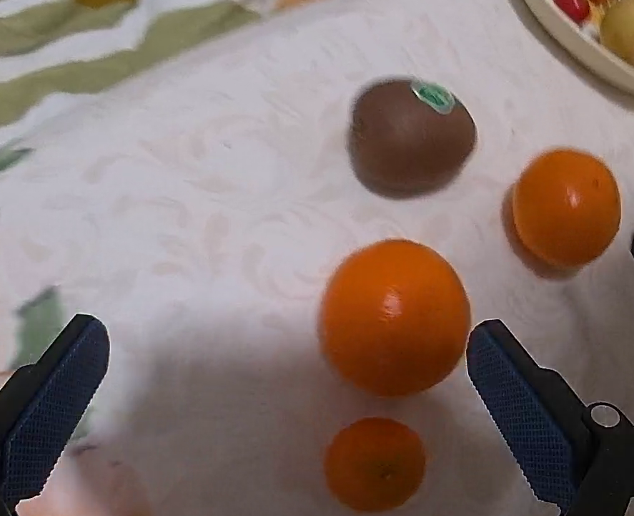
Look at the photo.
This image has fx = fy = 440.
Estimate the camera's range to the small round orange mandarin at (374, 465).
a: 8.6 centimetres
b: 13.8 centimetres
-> b: 13.8 centimetres
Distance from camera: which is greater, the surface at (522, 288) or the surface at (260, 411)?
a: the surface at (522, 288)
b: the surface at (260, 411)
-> a: the surface at (522, 288)
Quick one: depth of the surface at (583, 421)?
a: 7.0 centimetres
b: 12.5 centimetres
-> a: 7.0 centimetres
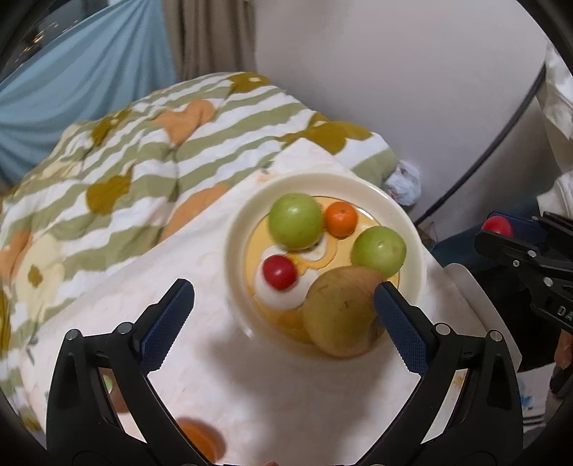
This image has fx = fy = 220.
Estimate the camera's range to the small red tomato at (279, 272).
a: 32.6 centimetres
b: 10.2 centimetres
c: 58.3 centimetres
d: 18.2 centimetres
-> d: 18.2 centimetres
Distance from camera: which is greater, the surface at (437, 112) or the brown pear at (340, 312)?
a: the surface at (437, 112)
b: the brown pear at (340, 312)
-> a: the surface at (437, 112)
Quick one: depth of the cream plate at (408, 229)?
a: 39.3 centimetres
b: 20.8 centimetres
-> b: 20.8 centimetres
